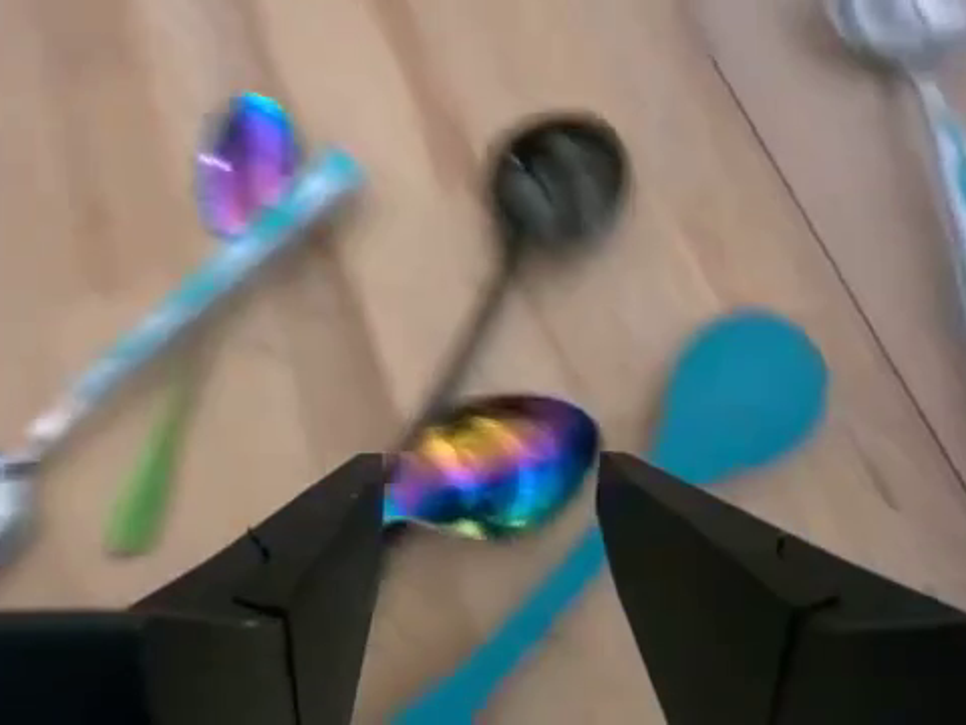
Input: Tell me: which way should the gripper move sideways to avoid the teal spoon at (741, 395), left or right?
Output: left
Input: The black spoon at (556, 180) stays where it is. Does the teal spoon at (741, 395) need to be moved left or right to reach it?
Output: left
Input: Which vertical direction in the image takes the gripper toward the black spoon at (556, 180), down or up?
Output: up
